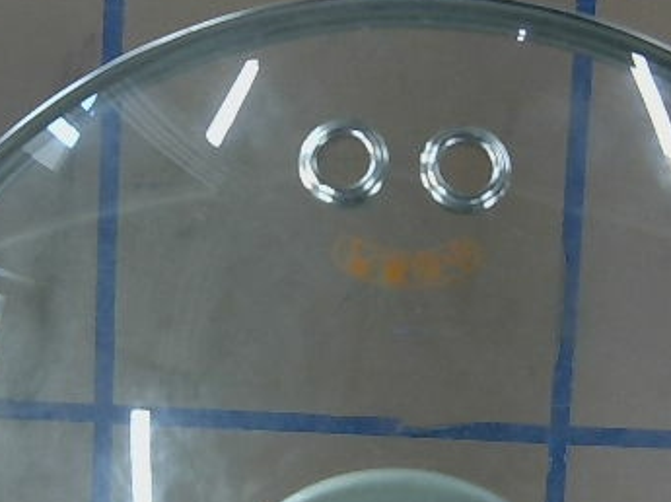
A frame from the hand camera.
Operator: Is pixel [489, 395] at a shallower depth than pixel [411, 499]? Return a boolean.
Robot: false
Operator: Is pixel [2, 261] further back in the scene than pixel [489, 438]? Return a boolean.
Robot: false
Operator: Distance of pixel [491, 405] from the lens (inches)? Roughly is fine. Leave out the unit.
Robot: 18
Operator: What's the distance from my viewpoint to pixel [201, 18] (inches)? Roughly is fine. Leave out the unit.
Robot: 18
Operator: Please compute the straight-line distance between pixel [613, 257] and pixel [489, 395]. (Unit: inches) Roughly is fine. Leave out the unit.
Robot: 4
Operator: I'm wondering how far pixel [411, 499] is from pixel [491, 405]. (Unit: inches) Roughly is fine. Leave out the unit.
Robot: 12
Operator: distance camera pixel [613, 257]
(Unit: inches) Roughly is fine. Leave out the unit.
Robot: 17
